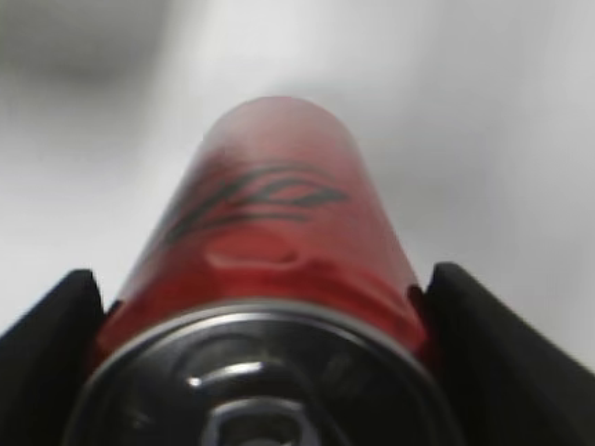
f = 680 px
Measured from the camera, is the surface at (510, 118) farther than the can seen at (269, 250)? Yep
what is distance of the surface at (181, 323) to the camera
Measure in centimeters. Roughly 8.3 cm.
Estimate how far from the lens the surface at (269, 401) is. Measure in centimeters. Close to 8.3 cm.
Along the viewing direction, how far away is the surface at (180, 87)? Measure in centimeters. Looks like 27.5 cm.
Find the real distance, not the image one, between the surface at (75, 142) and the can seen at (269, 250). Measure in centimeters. It comes to 21.3 cm.
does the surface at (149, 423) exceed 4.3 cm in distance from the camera Yep
